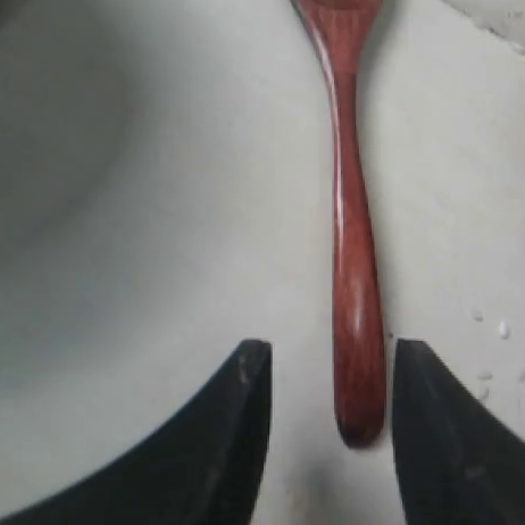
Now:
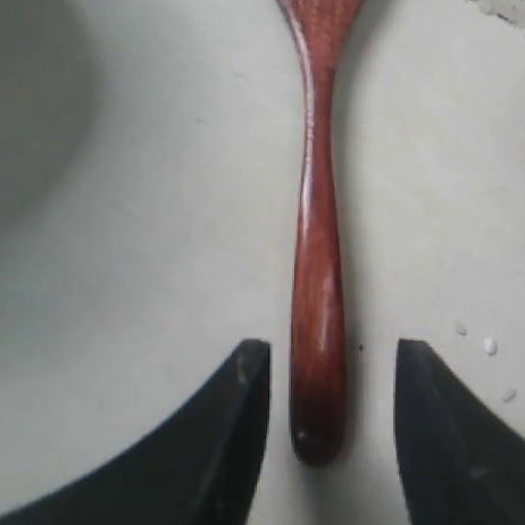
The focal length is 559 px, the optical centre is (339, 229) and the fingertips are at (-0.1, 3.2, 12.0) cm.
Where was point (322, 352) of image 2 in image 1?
[362, 340]
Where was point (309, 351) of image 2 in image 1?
[351, 339]
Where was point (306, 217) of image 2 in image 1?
[341, 212]
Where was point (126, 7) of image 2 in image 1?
[156, 16]
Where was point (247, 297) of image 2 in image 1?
[286, 291]
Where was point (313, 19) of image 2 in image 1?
[333, 30]
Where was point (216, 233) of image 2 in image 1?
[254, 231]
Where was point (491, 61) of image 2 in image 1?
[487, 71]
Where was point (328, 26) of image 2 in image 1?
[347, 36]
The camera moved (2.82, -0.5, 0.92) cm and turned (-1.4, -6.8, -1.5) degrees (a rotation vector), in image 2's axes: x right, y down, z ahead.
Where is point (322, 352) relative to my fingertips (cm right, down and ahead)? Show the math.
Match in image 1: (362, 340)
Lens distortion: small
With the camera's turn undone = (362, 340) rotated by (1.4, 6.8, 1.5) degrees = (426, 329)
Parallax in x = 426 − 322 = 104 px
Pixels from centre = 426 − 339 = 87 px
Depth = (focal length × move right − pixels from centre × move ahead) ÷ parallax = (559 × 2.82 − 87 × 0.92) ÷ 104 = (1576.38 − 80.04) ÷ 104 = 1496.34 ÷ 104 = 14.4 cm
Right of the camera = (x − centre x) × depth ÷ focal length = (322 − 339) × 14.4 ÷ 559 = -0.4 cm
Down from the camera = (y − centre y) × depth ÷ focal length = (352 − 229) × 14.4 ÷ 559 = 3.2 cm
Offset = (right, down, depth) − fingertips = (-0.4, 3.2, 14.4) − (-0.1, 3.2, 12.0) = (-0.3, 0.0, 2.4) cm
Would the fingertips close on that exact spot? no
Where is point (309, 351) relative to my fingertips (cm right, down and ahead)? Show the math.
Match in image 1: (351, 339)
Lens distortion: small
With the camera's turn undone = (351, 339) rotated by (1.4, 6.8, 1.5) degrees = (415, 327)
Parallax in x = 415 − 309 = 106 px
Pixels from centre = 415 − 339 = 76 px
Depth = (focal length × move right − pixels from centre × move ahead) ÷ parallax = (559 × 2.82 − 76 × 0.92) ÷ 106 = (1576.38 − 69.92) ÷ 106 = 1506.46 ÷ 106 = 14.2 cm
Right of the camera = (x − centre x) × depth ÷ focal length = (309 − 339) × 14.2 ÷ 559 = -0.8 cm
Down from the camera = (y − centre y) × depth ÷ focal length = (351 − 229) × 14.2 ÷ 559 = 3.1 cm
Offset = (right, down, depth) − fingertips = (-0.8, 3.1, 14.2) − (-0.1, 3.2, 12.0) = (-0.7, -0.1, 2.2) cm
Would the fingertips close on that exact spot? no
